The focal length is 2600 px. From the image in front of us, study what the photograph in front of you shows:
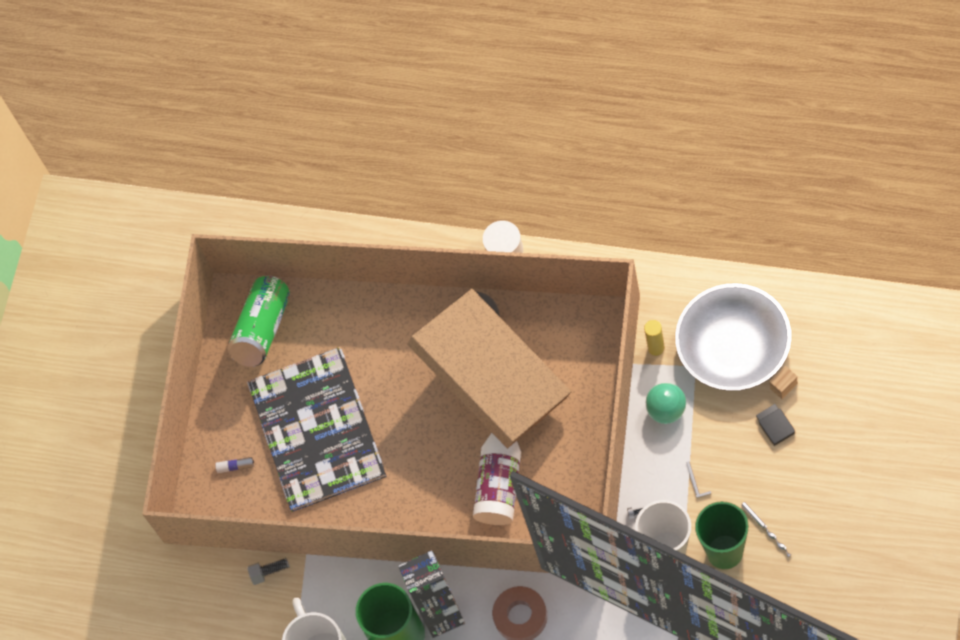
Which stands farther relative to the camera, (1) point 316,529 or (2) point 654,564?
(1) point 316,529

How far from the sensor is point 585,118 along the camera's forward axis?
15.295 ft

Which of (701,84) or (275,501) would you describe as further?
(701,84)

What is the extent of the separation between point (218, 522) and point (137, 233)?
51.1 cm

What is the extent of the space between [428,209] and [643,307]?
1168 mm

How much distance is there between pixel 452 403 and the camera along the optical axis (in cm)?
349.6

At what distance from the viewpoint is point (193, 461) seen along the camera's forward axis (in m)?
3.510

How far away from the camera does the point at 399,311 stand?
3559 millimetres

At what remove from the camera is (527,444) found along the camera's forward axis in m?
3.459

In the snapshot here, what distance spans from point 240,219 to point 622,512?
2.286ft

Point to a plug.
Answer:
[775,425]

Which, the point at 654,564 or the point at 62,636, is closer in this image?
the point at 654,564

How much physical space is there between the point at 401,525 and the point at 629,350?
14.93 inches

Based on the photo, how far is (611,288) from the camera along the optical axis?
137.90 inches

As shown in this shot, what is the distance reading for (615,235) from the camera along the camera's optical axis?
4.564 m

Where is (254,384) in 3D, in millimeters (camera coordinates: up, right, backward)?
(-87, -306, -3531)

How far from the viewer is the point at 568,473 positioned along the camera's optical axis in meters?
3.436

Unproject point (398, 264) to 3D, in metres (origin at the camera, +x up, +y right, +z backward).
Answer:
(0.075, -0.110, -3.513)
